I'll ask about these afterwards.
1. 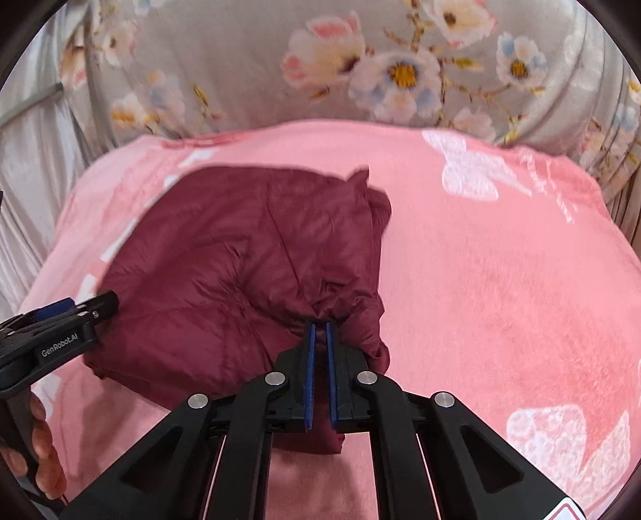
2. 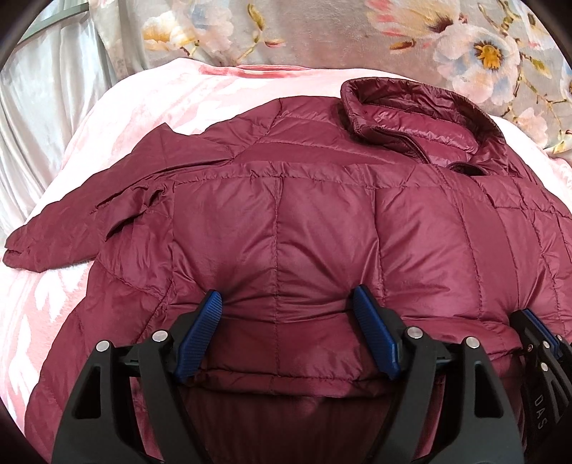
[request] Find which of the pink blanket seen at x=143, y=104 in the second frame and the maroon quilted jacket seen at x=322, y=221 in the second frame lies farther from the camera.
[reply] pink blanket
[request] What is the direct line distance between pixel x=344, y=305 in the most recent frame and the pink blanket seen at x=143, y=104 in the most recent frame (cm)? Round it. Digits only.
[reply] 46
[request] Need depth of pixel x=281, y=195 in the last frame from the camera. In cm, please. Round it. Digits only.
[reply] 13
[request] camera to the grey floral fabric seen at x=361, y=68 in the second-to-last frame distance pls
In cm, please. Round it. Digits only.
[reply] 40
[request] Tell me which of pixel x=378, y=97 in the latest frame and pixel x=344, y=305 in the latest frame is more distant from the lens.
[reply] pixel x=378, y=97 in the latest frame
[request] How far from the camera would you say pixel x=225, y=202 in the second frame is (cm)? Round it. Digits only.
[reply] 13
